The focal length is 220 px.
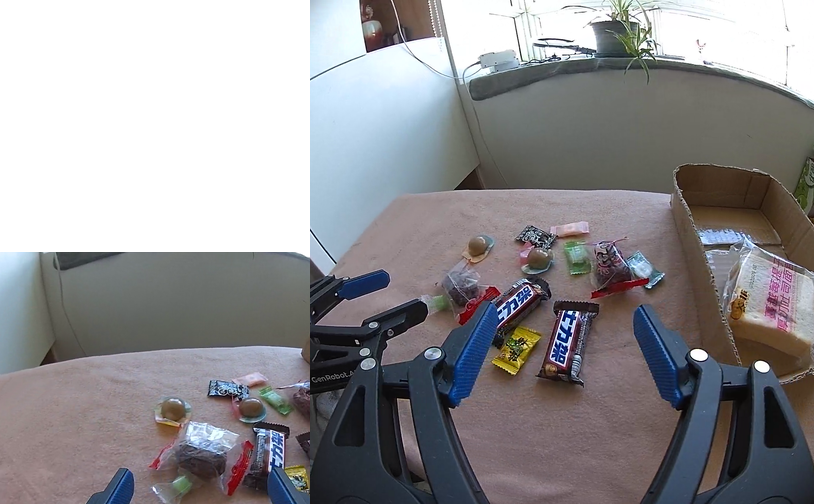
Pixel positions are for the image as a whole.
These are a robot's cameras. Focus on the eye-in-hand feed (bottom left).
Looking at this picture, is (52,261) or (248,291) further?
(248,291)

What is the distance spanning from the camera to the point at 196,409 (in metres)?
0.241

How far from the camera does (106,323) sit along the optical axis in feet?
2.295

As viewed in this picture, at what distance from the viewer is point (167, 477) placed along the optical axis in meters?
0.178

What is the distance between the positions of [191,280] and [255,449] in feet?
1.916

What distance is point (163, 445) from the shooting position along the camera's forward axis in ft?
0.674

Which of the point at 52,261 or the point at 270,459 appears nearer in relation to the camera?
the point at 270,459

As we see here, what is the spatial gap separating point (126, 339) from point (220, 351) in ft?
1.500

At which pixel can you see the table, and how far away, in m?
(45, 426), 0.237 m

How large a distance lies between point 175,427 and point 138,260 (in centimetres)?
55.1

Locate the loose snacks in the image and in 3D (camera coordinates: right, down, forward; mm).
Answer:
(201, 451), at (36, 58, 164)

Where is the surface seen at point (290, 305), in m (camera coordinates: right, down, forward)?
(0.482, -0.296, 0.667)

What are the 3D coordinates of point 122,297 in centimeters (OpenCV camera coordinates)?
(-10.9, -25.4, 65.2)

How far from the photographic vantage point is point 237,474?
0.160 metres

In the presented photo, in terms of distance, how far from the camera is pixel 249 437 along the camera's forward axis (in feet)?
0.667

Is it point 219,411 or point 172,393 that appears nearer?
point 219,411

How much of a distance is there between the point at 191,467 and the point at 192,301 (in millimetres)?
604

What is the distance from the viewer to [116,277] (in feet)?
2.013

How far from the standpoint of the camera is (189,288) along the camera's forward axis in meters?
0.641
